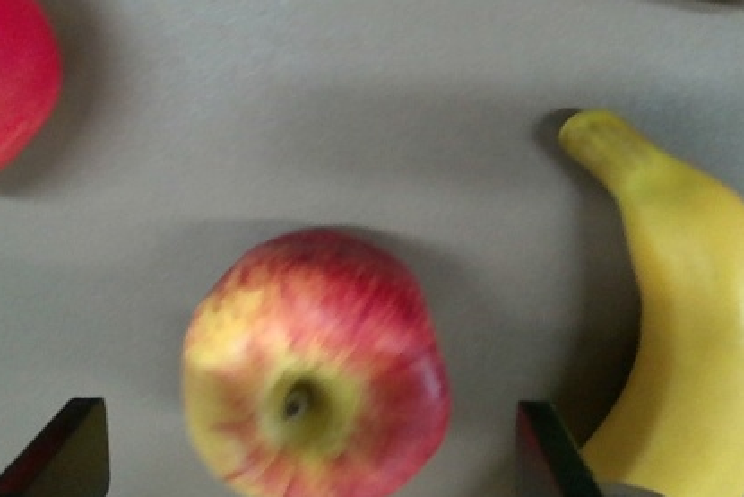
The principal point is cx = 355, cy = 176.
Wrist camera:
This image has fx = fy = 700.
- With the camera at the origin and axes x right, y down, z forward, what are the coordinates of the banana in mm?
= 94, 70, 193
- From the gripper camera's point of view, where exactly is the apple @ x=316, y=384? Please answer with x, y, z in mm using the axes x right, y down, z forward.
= -10, 51, 170
